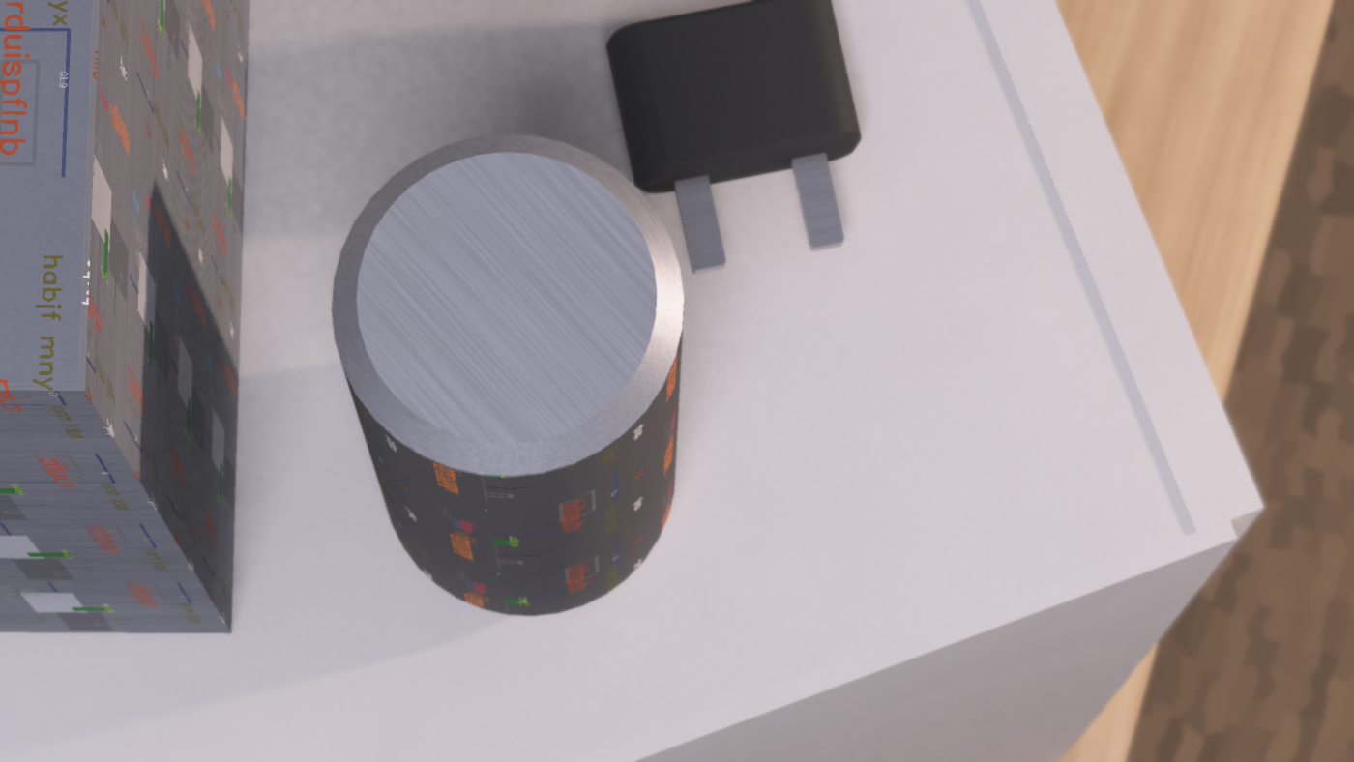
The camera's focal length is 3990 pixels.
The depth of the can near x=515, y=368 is 595mm.
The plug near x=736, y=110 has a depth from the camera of 727mm.
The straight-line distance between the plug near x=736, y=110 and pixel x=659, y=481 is 90mm.
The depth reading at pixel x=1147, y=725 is 1886mm.
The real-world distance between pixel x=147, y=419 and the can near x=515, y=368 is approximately 55mm.
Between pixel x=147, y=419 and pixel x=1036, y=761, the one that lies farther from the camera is pixel x=1036, y=761.
